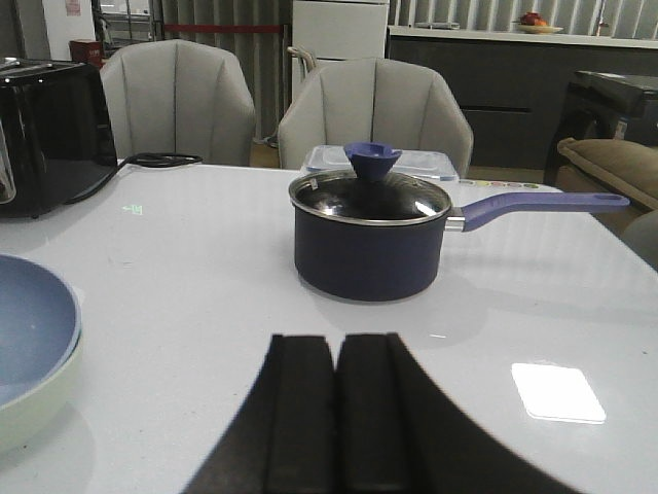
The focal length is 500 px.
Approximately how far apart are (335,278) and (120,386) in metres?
0.213

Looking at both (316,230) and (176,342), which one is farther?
(316,230)

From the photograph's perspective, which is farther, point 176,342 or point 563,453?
point 176,342

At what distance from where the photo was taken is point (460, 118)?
124.6cm

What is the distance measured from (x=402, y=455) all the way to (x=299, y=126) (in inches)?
49.21

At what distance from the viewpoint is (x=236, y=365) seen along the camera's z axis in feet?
1.340

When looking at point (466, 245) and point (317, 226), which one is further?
point (466, 245)

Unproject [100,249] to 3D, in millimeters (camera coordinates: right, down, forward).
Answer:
(-260, 17, 587)

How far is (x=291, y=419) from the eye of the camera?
0.085m

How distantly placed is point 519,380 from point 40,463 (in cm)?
34.7

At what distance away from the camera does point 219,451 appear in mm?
78

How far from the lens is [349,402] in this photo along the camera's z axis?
0.092 metres

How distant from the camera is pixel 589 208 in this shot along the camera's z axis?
515 mm

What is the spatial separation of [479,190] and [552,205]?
1.088 feet

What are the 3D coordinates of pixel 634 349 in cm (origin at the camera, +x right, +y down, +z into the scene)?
(27.7, 10.2, 45.7)

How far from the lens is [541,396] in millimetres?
394

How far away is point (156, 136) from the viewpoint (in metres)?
1.546

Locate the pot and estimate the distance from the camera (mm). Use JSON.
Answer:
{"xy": [370, 235], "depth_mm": 467}
